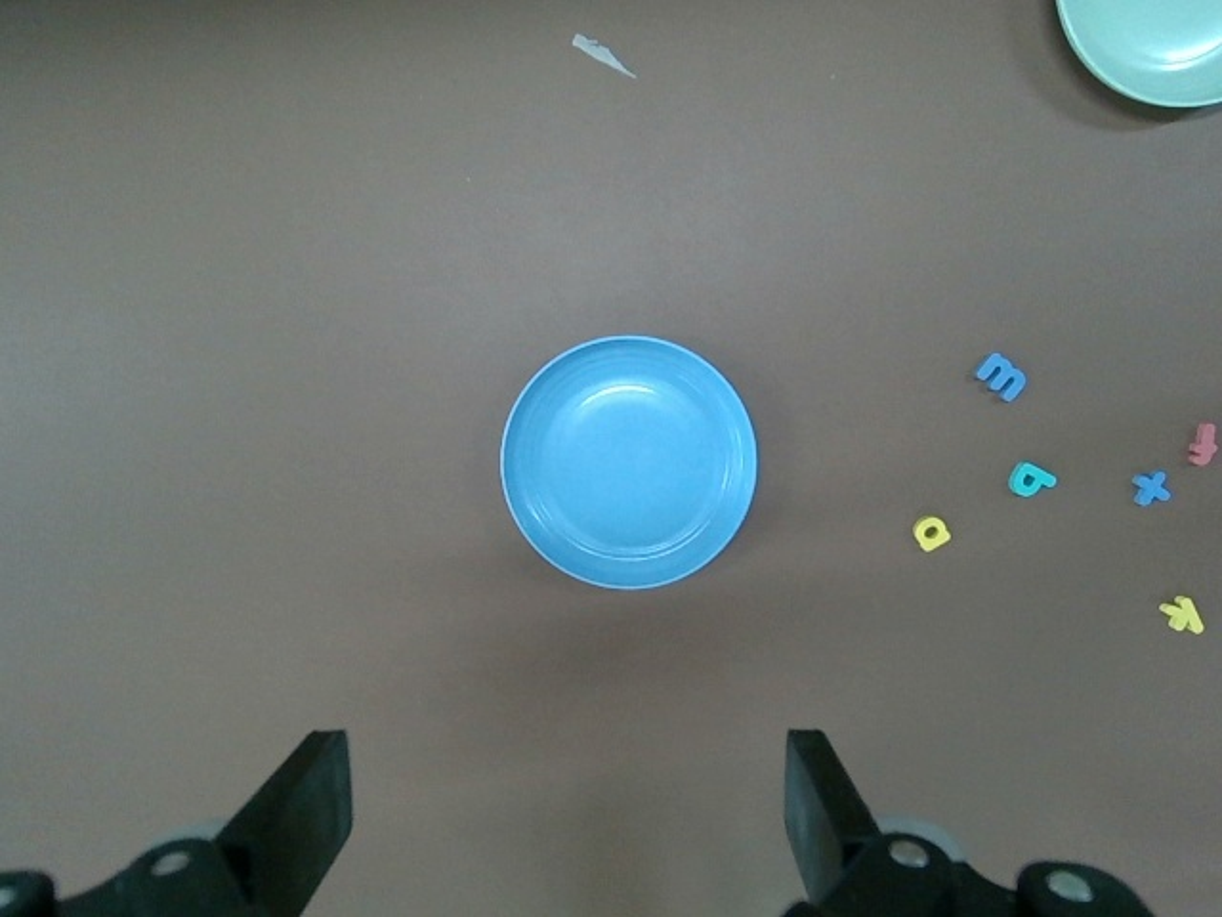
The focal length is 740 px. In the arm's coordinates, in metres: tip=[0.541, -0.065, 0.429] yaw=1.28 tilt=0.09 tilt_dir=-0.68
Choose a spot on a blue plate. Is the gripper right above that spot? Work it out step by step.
Blue plate: pixel (631, 440)
Going straight down, the gripper lands at: (622, 453)
Gap right in the image ≈ 0.007 m
Gap up in the image ≈ 0.011 m
Image right, in the arm's axes = (cos(yaw), sin(yaw)) = (cos(1.28), sin(1.28)) = (0.287, 0.958)
Image up, in the arm's axes = (-sin(yaw), cos(yaw)) = (-0.958, 0.287)
Move = gap right * image right + gap up * image up = 0.007 * (0.287, 0.958) + 0.011 * (-0.958, 0.287) = (-0.009, 0.010) m
Target = tip + move = (0.541, -0.065) + (-0.009, 0.010) = (0.532, -0.055) m
Length of the move = sqrt((-0.009)^2 + 0.010^2) = 0.013 m
Lined up (within 0.02 m)? 0.013 < 0.02, so yes
